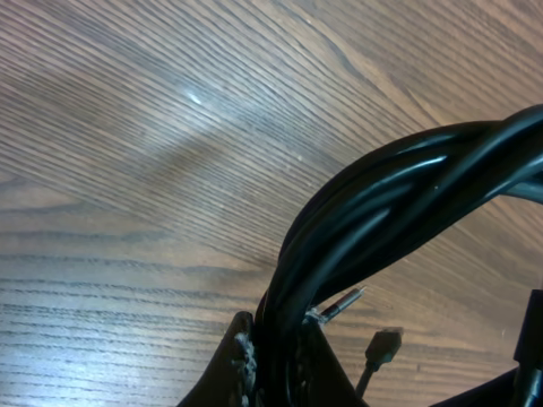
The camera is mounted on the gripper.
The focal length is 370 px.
1. For this image, determine the depth of pixel (454, 48).
10.9 inches
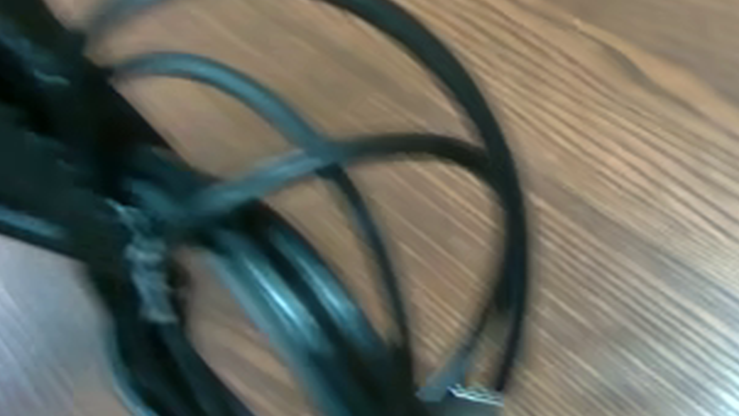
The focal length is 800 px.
2. For this image, determine the depth of pixel (13, 404).
17.2 inches
